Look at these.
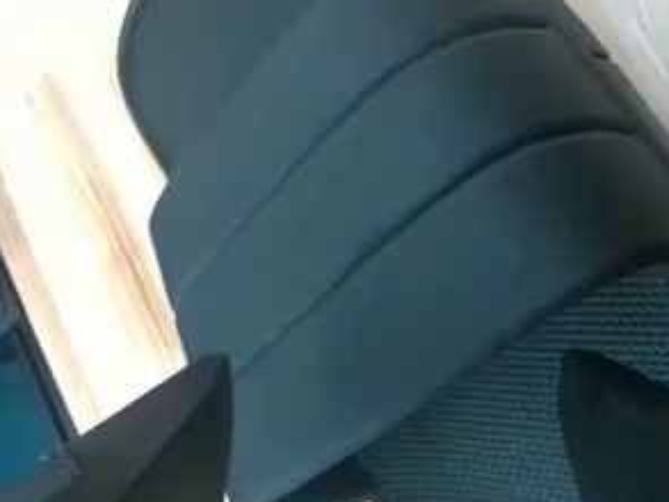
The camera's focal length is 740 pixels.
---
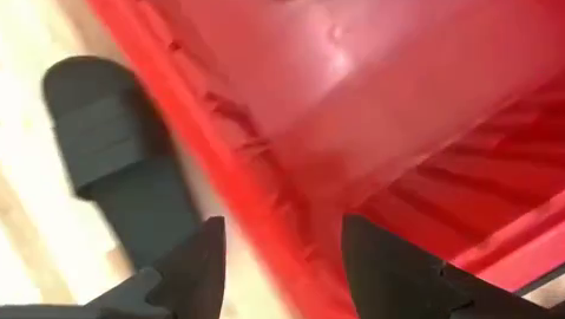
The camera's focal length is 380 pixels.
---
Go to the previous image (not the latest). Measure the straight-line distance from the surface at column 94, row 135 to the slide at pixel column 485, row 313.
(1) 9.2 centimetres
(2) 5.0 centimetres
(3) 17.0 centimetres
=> (3) 17.0 centimetres
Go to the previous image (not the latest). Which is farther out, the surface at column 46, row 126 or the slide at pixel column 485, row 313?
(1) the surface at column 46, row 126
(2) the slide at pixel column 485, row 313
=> (1) the surface at column 46, row 126
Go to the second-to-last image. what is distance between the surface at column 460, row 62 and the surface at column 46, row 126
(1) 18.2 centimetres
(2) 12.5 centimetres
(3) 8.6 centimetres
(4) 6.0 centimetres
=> (1) 18.2 centimetres
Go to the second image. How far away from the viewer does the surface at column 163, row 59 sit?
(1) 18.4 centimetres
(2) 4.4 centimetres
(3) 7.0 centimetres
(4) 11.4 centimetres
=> (1) 18.4 centimetres
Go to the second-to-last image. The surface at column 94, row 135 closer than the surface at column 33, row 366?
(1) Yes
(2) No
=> (1) Yes
